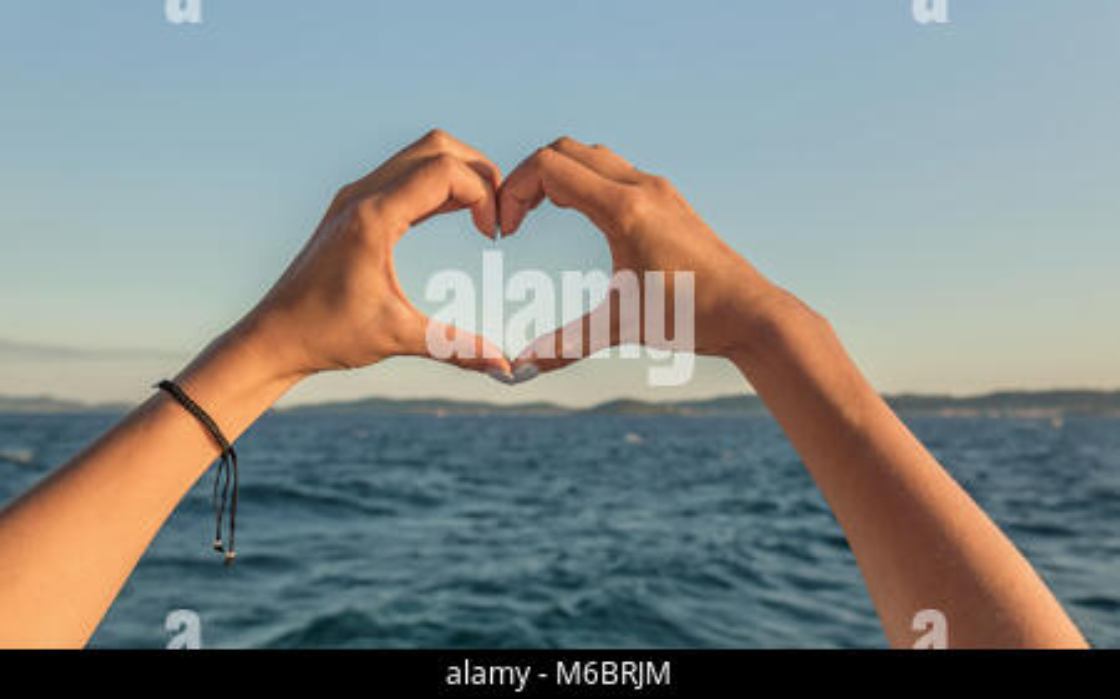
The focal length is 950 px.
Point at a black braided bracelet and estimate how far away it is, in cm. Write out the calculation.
Location: (220, 473)
Edges: (172, 381), (232, 560)
Size in pixels = √((232 - 172)² + (560 - 381)²) = 189 px
Physical size ≈ 11.0 cm
Depth = focal length × physical size / size in pixels = 950 × 11.0 / 189 = 55.3 cm
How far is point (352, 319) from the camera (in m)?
0.539
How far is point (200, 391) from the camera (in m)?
0.490
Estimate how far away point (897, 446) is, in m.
0.444
